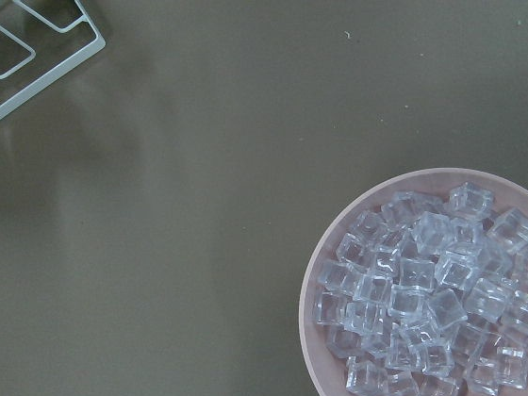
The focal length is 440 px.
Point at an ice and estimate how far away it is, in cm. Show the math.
Location: (513, 230)
Endpoints: (498, 218), (527, 243)
Apparent size = sqrt((527 - 498)**2 + (243 - 218)**2) = 38 px
Real size ~ 2.8 cm
Depth = focal length * real size / apparent size = 440 * 2.8 / 38 = 32.4 cm
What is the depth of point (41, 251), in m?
0.40
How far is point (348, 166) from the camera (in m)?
0.39
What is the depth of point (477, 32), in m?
0.40
